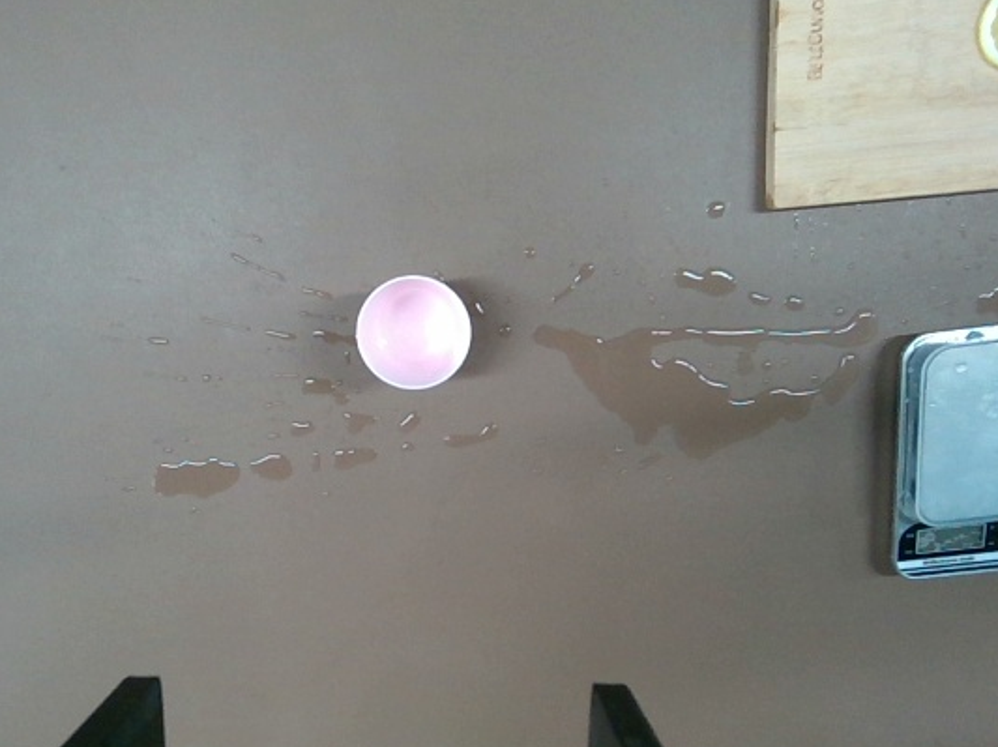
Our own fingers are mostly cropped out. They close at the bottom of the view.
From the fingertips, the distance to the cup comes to 41.9 cm.
